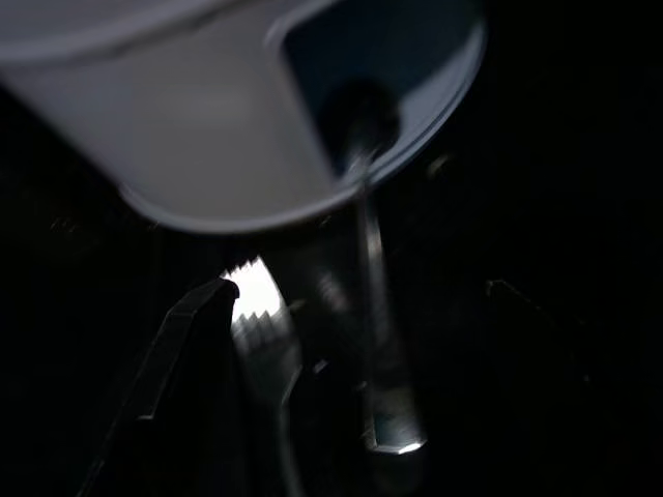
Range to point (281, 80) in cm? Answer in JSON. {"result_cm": 14.0}
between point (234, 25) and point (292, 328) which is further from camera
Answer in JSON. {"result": "point (292, 328)"}
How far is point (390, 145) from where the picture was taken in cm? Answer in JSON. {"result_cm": 20.2}
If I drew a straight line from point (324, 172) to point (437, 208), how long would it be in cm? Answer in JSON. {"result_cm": 5.5}
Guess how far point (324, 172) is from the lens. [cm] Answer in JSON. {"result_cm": 18.5}
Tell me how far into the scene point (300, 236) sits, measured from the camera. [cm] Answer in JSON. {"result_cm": 20.8}
